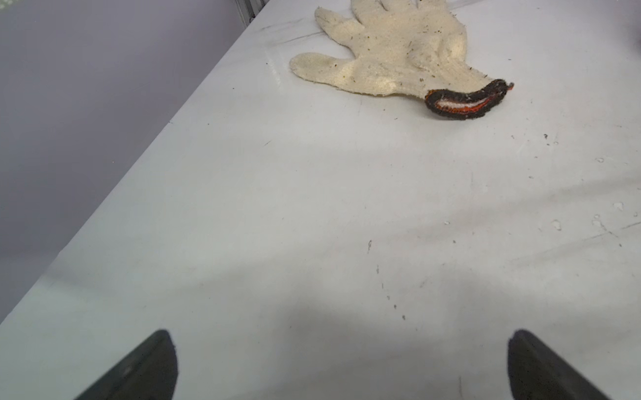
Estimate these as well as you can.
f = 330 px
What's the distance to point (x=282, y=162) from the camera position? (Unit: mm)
233

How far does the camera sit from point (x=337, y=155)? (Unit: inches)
8.8

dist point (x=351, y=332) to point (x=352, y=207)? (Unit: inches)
2.6

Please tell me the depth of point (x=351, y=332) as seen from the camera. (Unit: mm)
159

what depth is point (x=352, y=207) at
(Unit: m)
0.197

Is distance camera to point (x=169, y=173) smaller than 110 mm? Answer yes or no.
no

